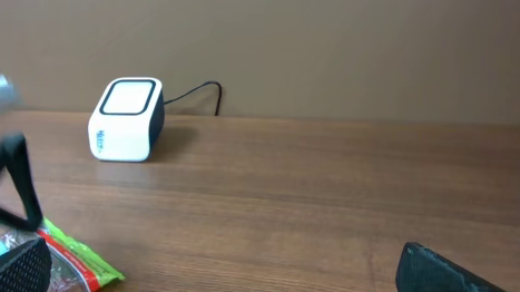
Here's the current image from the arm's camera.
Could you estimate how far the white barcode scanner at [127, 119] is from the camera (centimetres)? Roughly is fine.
50
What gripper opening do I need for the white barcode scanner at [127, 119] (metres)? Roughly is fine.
0.10
